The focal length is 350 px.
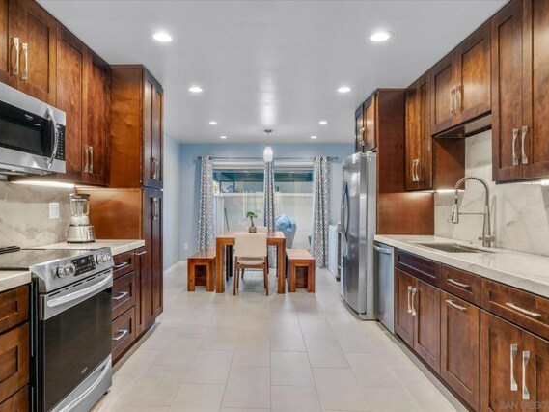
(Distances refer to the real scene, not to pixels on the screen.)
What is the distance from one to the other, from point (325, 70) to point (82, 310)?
8.99 ft

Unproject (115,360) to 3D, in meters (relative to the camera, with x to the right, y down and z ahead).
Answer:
(-1.18, 1.15, 2.54)

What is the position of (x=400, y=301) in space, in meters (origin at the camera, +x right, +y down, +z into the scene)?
(1.11, 0.84, 3.08)

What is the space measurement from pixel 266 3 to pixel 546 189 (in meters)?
2.14

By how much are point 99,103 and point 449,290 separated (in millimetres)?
2953

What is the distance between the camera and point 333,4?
2157 millimetres

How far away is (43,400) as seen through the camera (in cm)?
158

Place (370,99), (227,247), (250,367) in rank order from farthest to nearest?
(227,247) > (370,99) > (250,367)

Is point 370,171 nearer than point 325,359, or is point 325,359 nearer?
point 325,359

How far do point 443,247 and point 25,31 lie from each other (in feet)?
10.6

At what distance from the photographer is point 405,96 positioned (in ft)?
12.2

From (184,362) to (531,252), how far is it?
8.53 feet

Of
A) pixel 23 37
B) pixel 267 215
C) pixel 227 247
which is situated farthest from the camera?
pixel 267 215

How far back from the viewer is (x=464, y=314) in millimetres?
2020

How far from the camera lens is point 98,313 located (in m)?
2.14

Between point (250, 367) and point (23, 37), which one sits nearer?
point (23, 37)

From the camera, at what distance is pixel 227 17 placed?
2.30m

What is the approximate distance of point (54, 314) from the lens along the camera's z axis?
1.65 m

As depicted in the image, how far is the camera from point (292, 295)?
4772 mm

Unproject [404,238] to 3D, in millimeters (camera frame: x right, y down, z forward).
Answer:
(1248, 315, 3380)

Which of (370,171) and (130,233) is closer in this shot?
(130,233)

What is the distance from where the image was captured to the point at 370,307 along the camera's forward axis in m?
3.74

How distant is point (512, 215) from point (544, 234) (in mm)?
326
